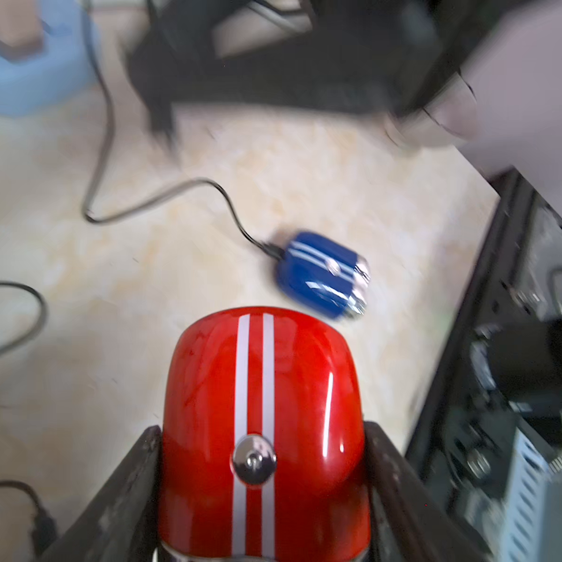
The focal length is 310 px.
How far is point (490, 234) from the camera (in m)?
0.394
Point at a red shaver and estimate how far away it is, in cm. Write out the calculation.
Location: (259, 379)
Edges: (162, 434), (363, 434)
Size in the image = 363 - 162 = 201 px
True size ≈ 5.2 cm
Depth = focal length × true size / size in the image = 310 × 5.2 / 201 = 8.0 cm
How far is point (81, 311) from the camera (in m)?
0.189
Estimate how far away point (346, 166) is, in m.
0.334
